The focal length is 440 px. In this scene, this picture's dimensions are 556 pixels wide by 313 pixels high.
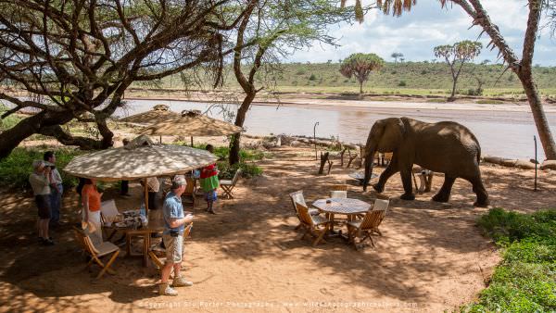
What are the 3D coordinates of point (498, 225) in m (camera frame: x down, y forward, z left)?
(1.38, 8.87, -4.40)

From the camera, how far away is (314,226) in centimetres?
843

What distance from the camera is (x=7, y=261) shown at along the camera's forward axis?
7.12 meters

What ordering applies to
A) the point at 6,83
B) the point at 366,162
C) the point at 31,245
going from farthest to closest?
the point at 366,162, the point at 6,83, the point at 31,245

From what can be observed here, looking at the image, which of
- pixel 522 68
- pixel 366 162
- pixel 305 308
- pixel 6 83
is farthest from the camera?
pixel 522 68

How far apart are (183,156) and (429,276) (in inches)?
169

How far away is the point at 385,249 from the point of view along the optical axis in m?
8.11

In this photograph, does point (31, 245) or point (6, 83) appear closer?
point (31, 245)

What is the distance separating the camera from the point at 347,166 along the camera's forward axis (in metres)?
16.1

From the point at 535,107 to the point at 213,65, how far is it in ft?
41.6

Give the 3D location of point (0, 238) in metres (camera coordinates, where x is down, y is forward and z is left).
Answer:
(1.50, 8.12, 5.08)

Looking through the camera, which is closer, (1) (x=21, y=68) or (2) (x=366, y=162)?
(1) (x=21, y=68)

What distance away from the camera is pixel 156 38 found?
8.31 metres

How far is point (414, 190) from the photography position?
1294 cm

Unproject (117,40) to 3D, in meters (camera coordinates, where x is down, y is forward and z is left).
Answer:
(-2.99, 11.40, 4.13)

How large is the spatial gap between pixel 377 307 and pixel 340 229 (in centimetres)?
319

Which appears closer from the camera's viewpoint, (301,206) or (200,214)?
(301,206)

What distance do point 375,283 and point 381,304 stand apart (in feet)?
2.15

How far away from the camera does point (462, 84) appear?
76.4m

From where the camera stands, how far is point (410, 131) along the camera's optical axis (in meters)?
11.8

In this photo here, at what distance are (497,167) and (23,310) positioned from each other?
16.1 meters

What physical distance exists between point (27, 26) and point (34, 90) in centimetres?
316

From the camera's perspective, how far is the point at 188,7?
8.48 meters
